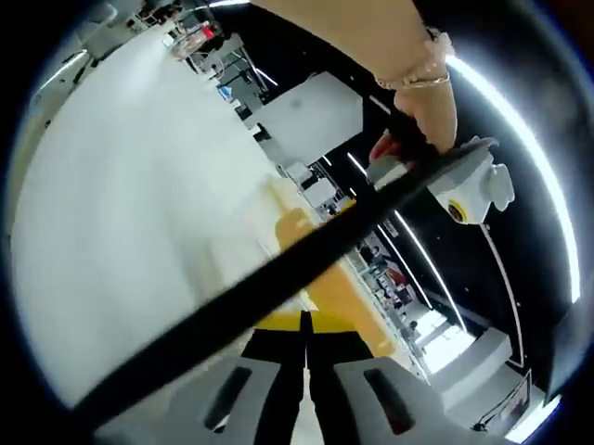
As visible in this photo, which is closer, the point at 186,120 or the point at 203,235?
the point at 203,235

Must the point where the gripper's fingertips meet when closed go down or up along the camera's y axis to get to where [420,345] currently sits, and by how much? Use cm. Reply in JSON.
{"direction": "down", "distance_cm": 335.8}

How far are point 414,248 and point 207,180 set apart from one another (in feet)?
17.356

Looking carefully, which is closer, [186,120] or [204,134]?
[186,120]

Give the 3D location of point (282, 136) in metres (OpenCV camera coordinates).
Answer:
(-0.428, -1.517, 3.043)

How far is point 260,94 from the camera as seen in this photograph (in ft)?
11.231

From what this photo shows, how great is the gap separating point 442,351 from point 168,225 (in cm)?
607.9

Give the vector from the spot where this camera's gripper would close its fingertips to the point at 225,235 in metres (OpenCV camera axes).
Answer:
(-0.087, -0.047, 0.042)

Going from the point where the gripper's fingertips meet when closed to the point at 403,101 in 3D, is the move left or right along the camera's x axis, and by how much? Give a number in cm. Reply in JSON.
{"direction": "right", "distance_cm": 7.8}

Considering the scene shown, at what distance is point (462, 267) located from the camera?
3147mm

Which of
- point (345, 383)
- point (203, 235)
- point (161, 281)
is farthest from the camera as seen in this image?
point (203, 235)

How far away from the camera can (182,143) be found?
7.29 inches

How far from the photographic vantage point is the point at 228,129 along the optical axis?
56.4cm

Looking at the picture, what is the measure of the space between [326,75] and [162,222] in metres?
4.283

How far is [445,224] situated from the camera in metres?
3.134

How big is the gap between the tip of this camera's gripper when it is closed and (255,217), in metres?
0.191

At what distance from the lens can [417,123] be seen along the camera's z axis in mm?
146

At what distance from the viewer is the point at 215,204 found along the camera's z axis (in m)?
0.186

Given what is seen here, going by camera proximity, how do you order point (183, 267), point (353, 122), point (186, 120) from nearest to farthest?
point (183, 267) < point (186, 120) < point (353, 122)

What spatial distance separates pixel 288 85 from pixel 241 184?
4.234 meters

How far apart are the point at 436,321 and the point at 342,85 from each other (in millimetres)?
6277

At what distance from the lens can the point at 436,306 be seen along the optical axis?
4288 mm

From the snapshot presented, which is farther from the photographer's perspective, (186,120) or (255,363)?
(186,120)

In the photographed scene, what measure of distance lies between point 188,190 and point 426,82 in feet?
0.716

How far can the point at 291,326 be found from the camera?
8.5 centimetres

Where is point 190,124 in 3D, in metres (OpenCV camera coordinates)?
(-0.191, -0.166, 0.245)

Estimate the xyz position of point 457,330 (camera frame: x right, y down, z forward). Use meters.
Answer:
(4.300, 3.007, 3.812)
